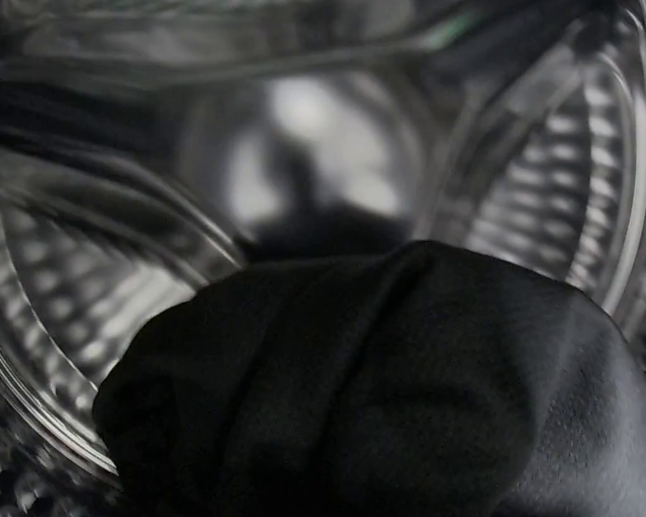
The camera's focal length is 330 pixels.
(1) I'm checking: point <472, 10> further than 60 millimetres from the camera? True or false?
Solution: True.
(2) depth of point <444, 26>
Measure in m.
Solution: 0.123 metres.
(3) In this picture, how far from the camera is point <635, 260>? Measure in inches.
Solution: 7.4 inches.
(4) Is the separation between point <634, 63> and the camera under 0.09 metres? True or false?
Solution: False.
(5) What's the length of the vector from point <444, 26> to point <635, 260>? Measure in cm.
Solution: 22.7 centimetres.
